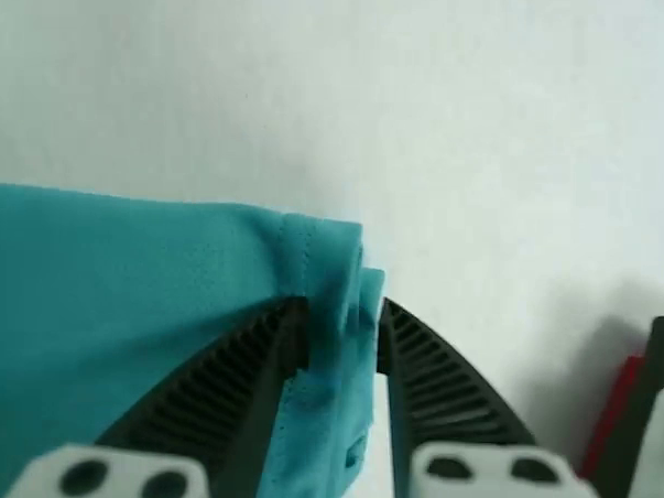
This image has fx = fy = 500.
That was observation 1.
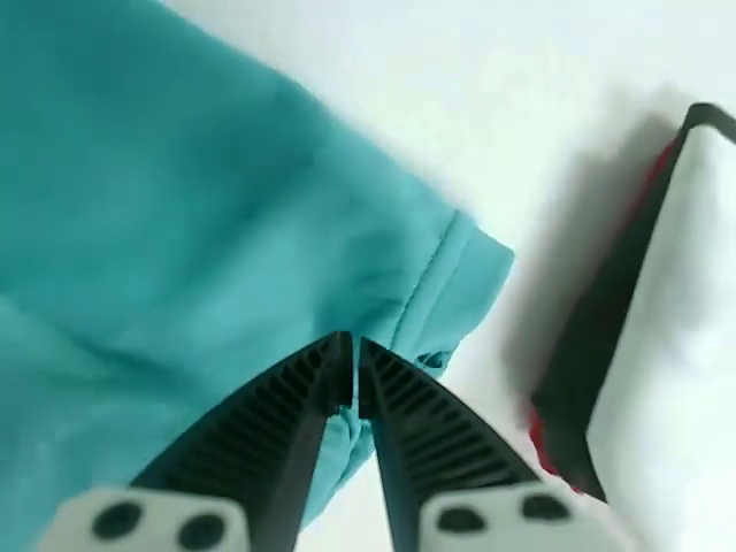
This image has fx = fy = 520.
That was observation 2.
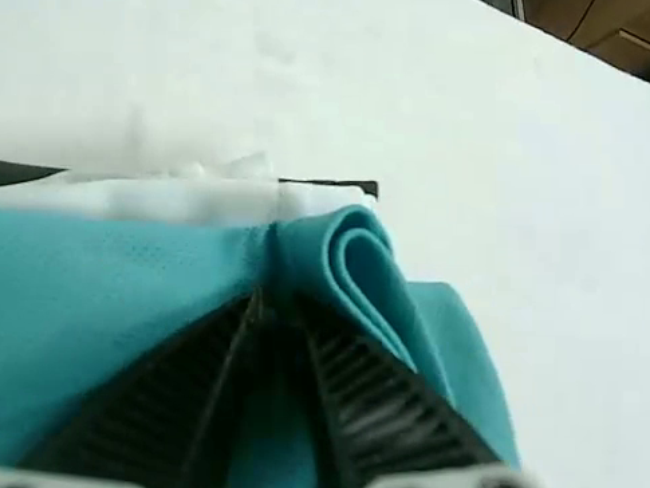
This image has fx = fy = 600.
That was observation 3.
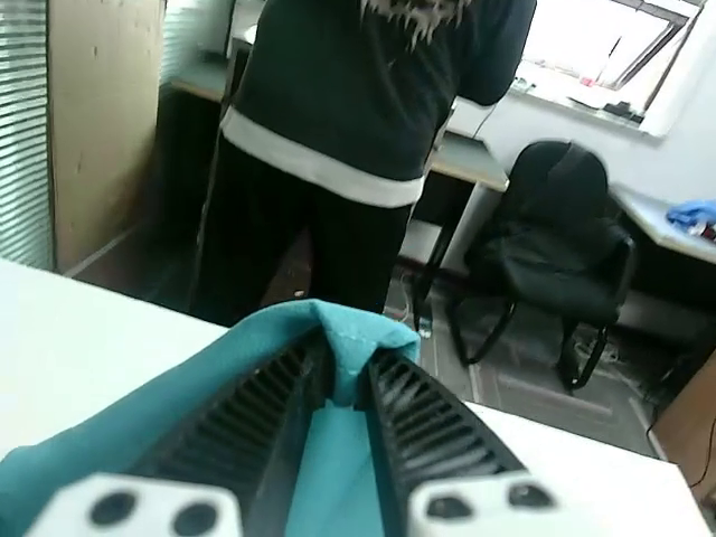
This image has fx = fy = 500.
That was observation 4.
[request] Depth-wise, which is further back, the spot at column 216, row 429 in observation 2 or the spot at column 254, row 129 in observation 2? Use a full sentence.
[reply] Looking at the spot at column 216, row 429 in observation 2 and the spot at column 254, row 129 in observation 2, the one further back is the spot at column 254, row 129 in observation 2.
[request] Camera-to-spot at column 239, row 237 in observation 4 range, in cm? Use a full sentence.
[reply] Judging by eye, the spot at column 239, row 237 in observation 4 is 105.9 centimeters from the camera.
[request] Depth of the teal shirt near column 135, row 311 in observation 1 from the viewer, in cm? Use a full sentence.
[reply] Along the camera's viewing axis, the teal shirt near column 135, row 311 in observation 1 is 14.2 centimeters out.
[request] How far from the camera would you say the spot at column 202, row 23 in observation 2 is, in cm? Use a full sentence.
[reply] The depth of the spot at column 202, row 23 in observation 2 is 18.3 centimeters.
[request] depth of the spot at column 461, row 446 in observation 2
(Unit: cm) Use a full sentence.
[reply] The camera is separated from the spot at column 461, row 446 in observation 2 by 9.3 centimeters.
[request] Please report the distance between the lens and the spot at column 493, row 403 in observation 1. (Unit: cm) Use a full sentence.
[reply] Looking through the camera, the spot at column 493, row 403 in observation 1 is about 9.2 centimeters away.
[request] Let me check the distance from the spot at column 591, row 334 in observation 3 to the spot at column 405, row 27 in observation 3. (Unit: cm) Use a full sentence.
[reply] The spot at column 591, row 334 in observation 3 and the spot at column 405, row 27 in observation 3 sit about 16.0 centimeters from each other.
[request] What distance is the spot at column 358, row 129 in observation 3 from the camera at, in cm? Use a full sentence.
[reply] The spot at column 358, row 129 in observation 3 lies at roughly 23.7 centimeters from the camera.
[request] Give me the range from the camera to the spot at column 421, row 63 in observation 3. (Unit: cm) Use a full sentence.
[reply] The spot at column 421, row 63 in observation 3 has a depth from the camera of 26.6 centimeters.
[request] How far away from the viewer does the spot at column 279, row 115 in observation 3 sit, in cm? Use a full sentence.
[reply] Measured from the camera, the spot at column 279, row 115 in observation 3 is 21.8 centimeters away.
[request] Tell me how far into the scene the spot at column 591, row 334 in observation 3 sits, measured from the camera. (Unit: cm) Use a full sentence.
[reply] Looking through the camera, the spot at column 591, row 334 in observation 3 is about 27.6 centimeters away.
